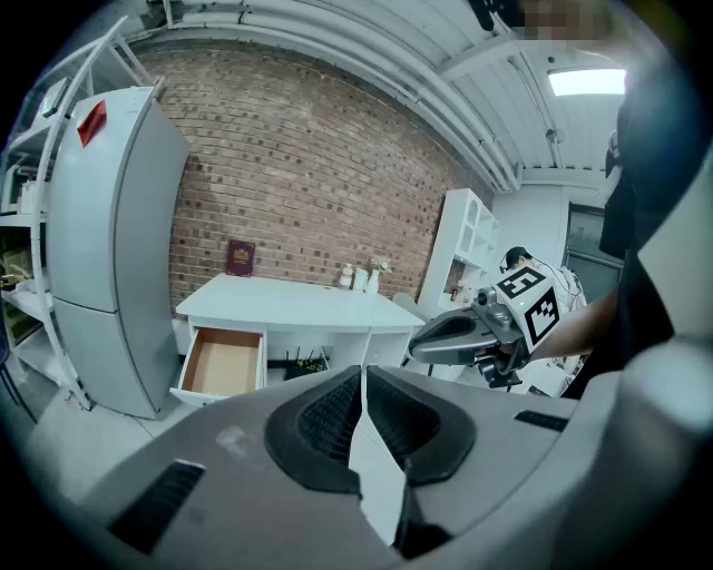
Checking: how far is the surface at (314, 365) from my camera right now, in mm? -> approx. 1331 mm
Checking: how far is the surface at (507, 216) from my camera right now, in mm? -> approx. 1945 mm
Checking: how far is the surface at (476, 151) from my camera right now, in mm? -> approx. 1445 mm
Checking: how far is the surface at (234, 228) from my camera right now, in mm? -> approx. 896 mm
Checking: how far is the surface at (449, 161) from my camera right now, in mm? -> approx. 1516 mm
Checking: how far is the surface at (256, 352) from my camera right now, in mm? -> approx. 681 mm
